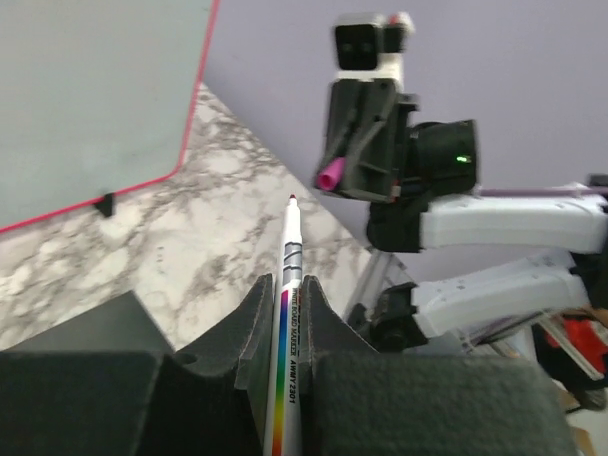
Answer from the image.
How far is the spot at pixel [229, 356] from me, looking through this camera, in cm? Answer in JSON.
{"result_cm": 7.5}
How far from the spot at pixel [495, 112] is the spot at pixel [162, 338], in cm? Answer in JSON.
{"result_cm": 61.7}
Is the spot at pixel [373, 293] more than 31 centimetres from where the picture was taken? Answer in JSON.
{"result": true}
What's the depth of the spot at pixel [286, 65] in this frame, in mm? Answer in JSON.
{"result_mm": 763}
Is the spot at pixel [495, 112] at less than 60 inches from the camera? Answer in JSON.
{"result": true}
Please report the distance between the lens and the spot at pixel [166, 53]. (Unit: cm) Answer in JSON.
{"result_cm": 43.2}
